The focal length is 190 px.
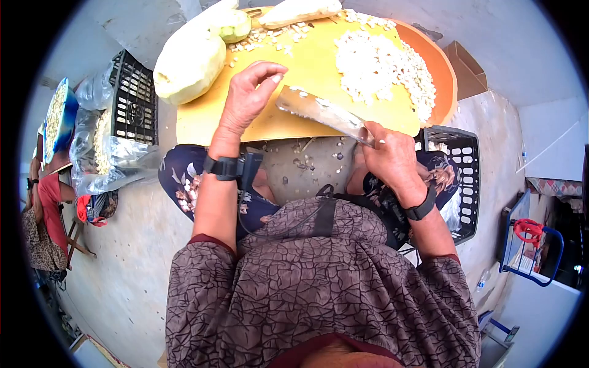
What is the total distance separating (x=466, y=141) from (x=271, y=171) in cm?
86.9

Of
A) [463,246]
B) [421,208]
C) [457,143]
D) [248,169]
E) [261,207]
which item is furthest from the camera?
[463,246]

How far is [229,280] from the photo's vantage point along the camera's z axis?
21.0 centimetres

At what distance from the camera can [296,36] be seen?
34.7 cm

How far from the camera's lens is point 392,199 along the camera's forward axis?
12.13 inches

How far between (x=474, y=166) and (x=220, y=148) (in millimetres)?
914

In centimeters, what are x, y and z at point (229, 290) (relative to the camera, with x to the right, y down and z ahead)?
(-9.9, 12.6, 19.0)

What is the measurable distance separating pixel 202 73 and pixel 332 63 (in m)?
0.286

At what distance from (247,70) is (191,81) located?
0.117m

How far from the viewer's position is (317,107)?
30.7cm

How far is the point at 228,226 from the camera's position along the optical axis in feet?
0.927

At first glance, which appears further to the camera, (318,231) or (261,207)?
(261,207)

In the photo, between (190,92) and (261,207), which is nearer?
(190,92)

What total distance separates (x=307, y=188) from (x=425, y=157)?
0.442 metres

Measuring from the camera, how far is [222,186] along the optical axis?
264 mm

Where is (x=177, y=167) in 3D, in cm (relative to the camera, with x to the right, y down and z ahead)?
(-22.3, -3.4, 25.9)

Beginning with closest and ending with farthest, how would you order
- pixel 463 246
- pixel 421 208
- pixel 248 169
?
pixel 421 208
pixel 248 169
pixel 463 246

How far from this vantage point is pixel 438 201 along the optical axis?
32.0 centimetres

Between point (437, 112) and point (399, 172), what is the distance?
705 millimetres

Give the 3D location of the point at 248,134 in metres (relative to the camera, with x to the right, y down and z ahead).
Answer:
(-0.125, -0.109, 0.361)

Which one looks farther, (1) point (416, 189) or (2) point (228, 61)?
(2) point (228, 61)

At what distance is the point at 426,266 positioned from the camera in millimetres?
251

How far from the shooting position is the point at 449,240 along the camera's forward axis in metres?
0.257
